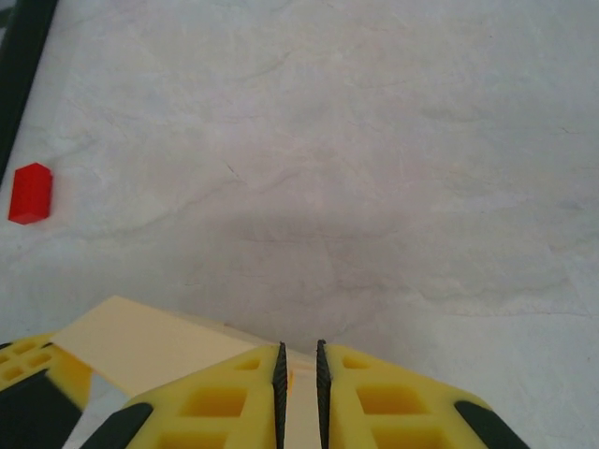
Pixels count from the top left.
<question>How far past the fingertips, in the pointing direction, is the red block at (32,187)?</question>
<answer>30.8 cm.</answer>
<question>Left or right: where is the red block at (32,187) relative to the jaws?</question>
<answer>Left.</answer>
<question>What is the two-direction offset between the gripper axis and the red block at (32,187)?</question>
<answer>Left by 29.2 cm, down by 6.6 cm.</answer>
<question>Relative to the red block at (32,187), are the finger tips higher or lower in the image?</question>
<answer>Lower.</answer>
